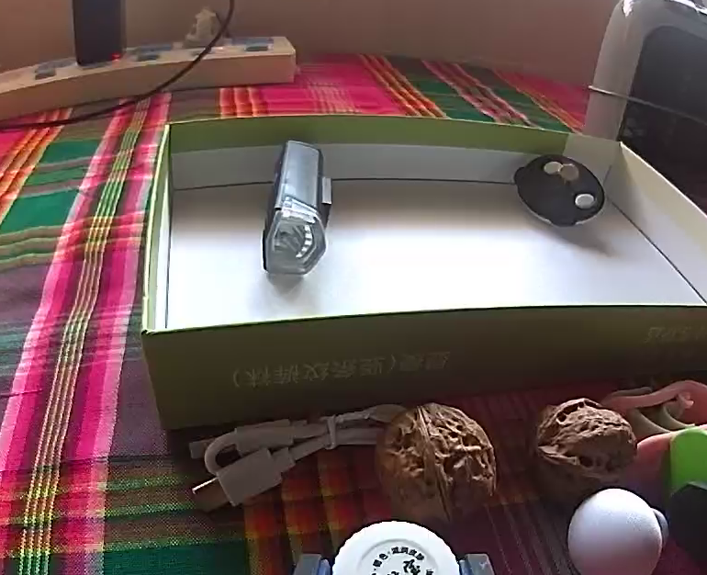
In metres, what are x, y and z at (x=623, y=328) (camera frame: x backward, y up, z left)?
(-0.164, -0.010, -0.085)

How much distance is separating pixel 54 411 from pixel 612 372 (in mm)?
182

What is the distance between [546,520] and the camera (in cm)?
13.5

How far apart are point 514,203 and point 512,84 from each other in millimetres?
295

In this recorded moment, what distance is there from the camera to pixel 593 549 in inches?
4.43

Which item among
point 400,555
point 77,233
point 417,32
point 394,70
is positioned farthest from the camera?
point 417,32

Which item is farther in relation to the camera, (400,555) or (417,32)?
(417,32)

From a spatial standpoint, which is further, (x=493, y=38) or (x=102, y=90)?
(x=493, y=38)

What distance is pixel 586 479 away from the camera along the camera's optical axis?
12.4cm

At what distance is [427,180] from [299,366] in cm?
16.6

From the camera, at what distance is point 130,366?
16.7 centimetres

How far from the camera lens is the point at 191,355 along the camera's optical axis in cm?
13.3

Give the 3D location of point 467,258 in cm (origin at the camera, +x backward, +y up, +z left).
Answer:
(-23.0, 1.3, -4.6)

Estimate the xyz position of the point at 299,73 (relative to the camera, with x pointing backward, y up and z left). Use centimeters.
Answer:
(-45.4, 18.3, 4.6)

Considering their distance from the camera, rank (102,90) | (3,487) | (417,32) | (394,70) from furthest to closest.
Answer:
(417,32), (394,70), (102,90), (3,487)

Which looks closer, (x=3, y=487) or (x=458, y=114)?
(x=3, y=487)

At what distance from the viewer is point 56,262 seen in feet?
0.69

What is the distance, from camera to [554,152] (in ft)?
0.95

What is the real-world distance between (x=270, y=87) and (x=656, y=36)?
0.880ft

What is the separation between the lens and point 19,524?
0.390 feet

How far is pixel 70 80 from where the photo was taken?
371 mm

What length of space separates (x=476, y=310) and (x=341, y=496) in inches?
2.34

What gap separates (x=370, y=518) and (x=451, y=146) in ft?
0.65
